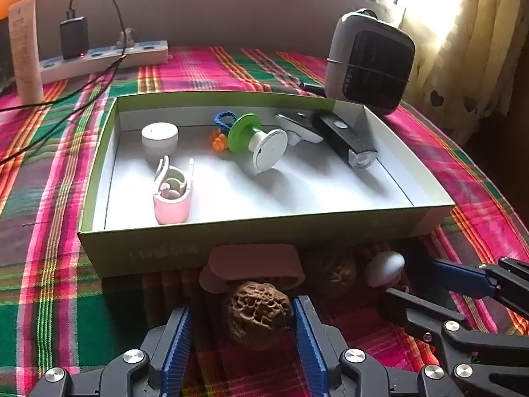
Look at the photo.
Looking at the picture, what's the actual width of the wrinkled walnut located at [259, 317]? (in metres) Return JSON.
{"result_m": 0.027}

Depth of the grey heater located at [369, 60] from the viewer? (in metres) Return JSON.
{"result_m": 0.256}

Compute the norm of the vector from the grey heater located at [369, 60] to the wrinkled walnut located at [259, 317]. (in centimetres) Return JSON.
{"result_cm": 31.8}

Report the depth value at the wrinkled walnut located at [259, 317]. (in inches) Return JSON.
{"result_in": 4.2}

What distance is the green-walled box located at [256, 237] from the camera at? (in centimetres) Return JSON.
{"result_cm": 12.7}

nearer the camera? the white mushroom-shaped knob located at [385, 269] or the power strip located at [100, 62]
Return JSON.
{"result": "white mushroom-shaped knob"}

